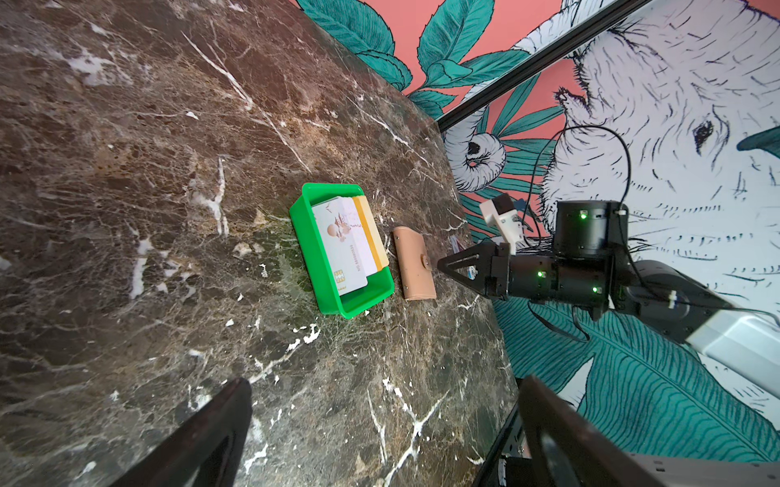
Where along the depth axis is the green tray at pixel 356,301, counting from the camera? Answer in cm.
29.8 centimeters

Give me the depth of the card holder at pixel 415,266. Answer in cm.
42.6 centimeters

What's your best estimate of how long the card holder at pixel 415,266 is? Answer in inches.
4.2 inches

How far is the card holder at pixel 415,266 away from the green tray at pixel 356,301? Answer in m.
0.153 meters

